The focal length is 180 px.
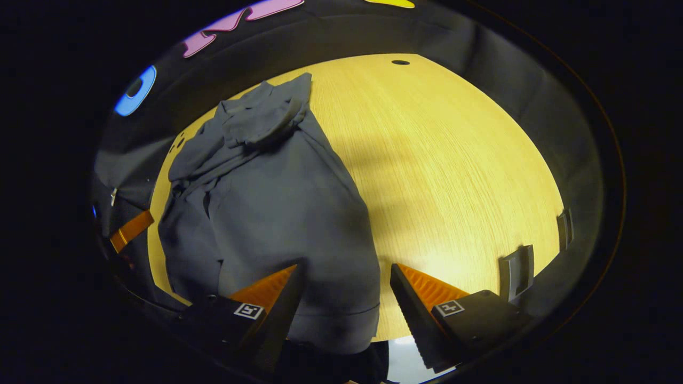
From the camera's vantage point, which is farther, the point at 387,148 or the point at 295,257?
the point at 387,148

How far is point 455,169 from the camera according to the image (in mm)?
179

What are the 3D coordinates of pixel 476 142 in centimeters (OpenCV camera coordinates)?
(19.9, -9.0, 18.6)

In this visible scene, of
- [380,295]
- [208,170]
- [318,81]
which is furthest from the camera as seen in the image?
[318,81]

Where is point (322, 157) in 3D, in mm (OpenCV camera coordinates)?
(-26, -55, 208)

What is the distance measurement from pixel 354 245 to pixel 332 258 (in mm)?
27

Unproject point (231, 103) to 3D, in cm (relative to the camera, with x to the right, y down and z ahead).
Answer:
(-35.2, -33.4, 38.0)

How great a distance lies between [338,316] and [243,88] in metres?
0.759

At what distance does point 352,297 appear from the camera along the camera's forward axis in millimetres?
140

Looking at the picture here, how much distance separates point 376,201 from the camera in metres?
0.186

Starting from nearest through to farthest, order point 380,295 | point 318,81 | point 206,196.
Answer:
point 380,295 < point 206,196 < point 318,81

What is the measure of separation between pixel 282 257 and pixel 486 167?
11.28 inches

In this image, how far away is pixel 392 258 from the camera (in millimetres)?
158

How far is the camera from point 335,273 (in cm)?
15.3

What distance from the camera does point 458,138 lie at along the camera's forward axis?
19.5 cm

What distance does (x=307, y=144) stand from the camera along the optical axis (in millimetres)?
230

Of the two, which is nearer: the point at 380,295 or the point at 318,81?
the point at 380,295

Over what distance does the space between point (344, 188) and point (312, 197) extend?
0.126ft

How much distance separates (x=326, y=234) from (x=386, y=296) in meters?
0.098

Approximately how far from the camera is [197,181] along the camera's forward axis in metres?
0.237

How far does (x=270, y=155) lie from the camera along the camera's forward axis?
0.243m

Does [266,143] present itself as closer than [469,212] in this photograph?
No

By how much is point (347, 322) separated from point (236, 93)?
0.786m
